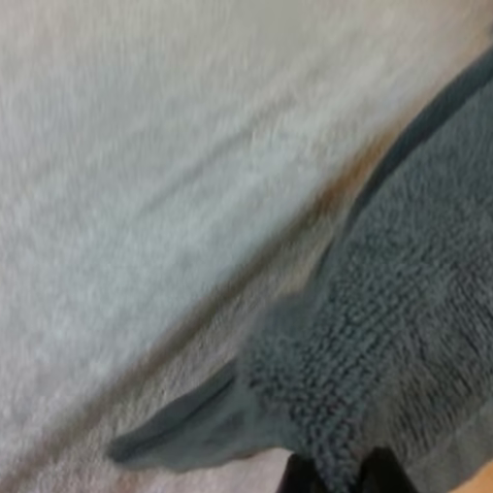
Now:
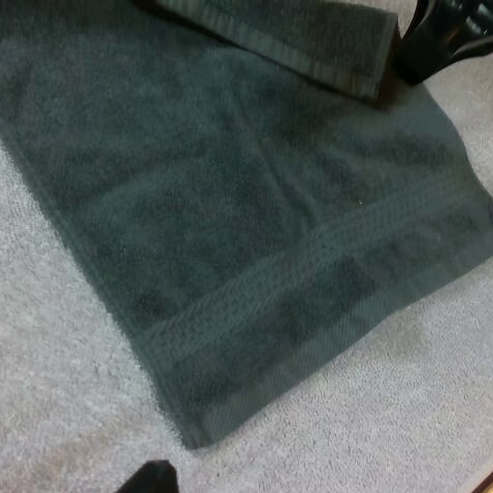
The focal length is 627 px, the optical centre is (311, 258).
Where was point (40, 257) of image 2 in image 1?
out of view
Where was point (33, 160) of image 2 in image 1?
out of view
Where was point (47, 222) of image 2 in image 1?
out of view
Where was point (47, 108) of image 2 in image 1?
out of view
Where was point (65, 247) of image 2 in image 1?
out of view
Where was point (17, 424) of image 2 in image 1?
out of view
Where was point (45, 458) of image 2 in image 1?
out of view
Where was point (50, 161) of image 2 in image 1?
out of view
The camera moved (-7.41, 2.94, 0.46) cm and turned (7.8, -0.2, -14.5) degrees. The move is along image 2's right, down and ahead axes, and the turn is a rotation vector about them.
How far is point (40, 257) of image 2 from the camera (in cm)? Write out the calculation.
Match in image 1: out of view, so can't triangulate
Estimated depth ≈ 29.6 cm
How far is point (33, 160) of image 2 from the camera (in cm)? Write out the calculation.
Match in image 1: out of view, so can't triangulate
Estimated depth ≈ 30.2 cm
